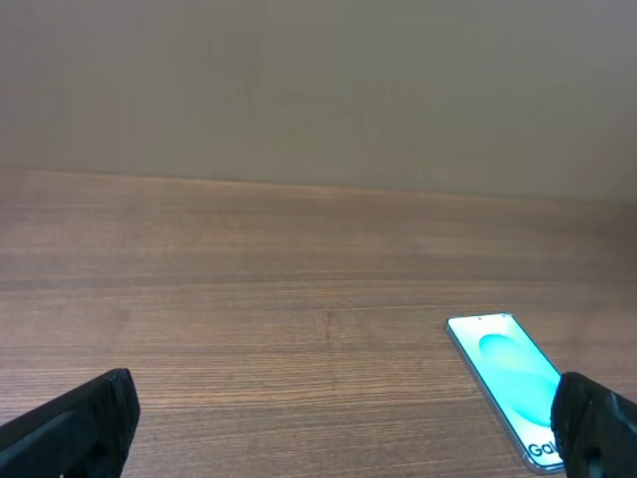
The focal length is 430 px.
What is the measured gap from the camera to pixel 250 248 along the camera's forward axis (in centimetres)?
46.5

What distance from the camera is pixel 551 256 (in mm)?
515

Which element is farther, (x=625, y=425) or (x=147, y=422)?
(x=147, y=422)

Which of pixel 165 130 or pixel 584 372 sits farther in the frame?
pixel 165 130

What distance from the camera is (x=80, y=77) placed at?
530 mm

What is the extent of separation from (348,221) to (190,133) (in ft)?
0.775

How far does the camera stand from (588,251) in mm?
535

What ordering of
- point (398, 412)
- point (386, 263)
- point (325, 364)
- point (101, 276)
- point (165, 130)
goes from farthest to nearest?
point (165, 130), point (386, 263), point (101, 276), point (325, 364), point (398, 412)

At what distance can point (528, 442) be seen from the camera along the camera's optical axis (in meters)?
0.276

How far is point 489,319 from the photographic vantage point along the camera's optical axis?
382 mm

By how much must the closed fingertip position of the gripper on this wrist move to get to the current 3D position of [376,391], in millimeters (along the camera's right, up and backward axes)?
(36, -78, -219)

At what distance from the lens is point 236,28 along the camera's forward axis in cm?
51.6

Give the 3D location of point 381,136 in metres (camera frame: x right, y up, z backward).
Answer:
(0.089, 0.145, -0.601)

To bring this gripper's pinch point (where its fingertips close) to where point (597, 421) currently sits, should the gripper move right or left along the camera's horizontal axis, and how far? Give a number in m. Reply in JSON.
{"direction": "right", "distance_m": 0.045}

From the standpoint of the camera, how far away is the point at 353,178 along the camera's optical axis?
62.9cm

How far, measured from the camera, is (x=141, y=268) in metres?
0.418

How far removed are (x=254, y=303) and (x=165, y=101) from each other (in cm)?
31.0

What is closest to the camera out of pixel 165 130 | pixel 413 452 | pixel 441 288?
pixel 413 452

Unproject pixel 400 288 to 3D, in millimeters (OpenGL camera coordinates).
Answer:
(82, -50, -427)

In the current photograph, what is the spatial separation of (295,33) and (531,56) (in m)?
0.319

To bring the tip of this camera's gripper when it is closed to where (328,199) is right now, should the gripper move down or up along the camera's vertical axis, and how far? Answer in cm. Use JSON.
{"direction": "up", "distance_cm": 8.8}

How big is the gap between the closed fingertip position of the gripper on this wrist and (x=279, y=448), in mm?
203

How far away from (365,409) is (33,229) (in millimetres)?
383

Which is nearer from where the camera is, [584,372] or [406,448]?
[406,448]

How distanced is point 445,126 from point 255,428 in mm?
482

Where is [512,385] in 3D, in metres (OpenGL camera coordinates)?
(0.149, -0.112, -0.316)

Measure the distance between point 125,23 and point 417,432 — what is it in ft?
1.707
